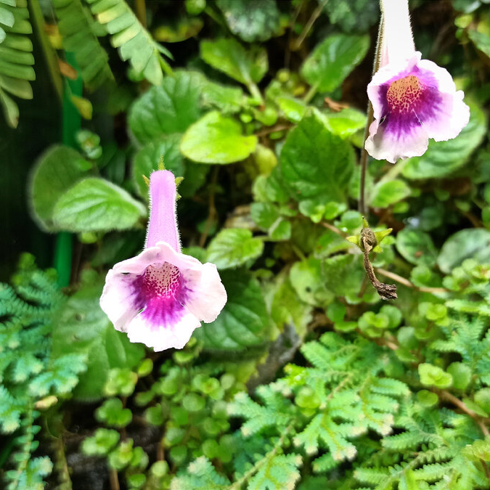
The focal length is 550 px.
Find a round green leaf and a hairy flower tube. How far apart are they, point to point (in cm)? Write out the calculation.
Round green leaf: at (96, 207), depth ≈ 12.7 cm
Hairy flower tube: at (162, 282), depth ≈ 10.4 cm
Difference in the image plane ≈ 2.5 cm
Depth difference = 12.7 - 10.4 = 2.3 cm
Straight-line distance = sqrt(difference in the image plane^2 + depth difference^2) = sqrt(2.5^2 + 2.3^2) = 3.4 cm
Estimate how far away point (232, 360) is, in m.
0.13
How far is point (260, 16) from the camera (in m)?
0.15
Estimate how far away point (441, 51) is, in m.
0.15
